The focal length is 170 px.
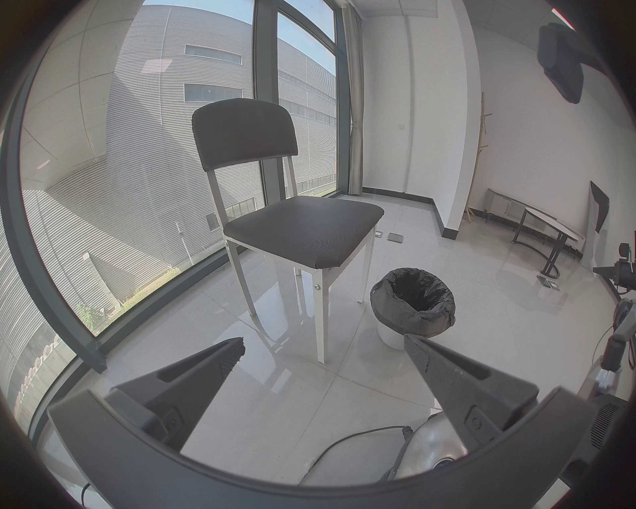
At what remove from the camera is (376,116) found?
6.420ft

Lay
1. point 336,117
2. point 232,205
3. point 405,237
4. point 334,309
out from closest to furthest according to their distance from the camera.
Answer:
point 334,309 → point 232,205 → point 405,237 → point 336,117

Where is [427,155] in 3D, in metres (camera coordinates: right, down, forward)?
(1.530, -1.389, 1.923)

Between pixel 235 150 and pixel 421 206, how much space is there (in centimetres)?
238.0

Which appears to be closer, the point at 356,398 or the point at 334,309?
the point at 356,398

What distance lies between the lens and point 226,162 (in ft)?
1.333

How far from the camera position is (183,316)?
65.1 centimetres

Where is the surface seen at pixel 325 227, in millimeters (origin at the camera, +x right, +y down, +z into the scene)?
(17, -65, 400)

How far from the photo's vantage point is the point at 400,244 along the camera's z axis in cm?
121.9

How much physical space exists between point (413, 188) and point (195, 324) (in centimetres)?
287.8

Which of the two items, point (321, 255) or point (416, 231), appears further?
point (416, 231)

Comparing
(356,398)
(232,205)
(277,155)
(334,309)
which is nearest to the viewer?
(356,398)

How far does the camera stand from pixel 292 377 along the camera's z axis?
484 millimetres

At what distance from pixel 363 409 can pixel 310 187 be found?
192.9 cm

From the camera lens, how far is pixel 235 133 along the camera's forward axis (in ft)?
1.305

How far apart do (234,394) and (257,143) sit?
803 millimetres

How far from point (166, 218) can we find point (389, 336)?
1155mm

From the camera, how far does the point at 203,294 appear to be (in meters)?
0.786

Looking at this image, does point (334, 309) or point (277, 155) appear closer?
point (277, 155)

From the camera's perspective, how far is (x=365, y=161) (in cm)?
237.7

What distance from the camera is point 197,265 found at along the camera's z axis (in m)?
0.890

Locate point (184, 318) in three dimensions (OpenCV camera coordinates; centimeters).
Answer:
(-62.1, 29.5, 64.4)

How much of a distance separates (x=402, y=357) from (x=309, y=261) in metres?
0.530
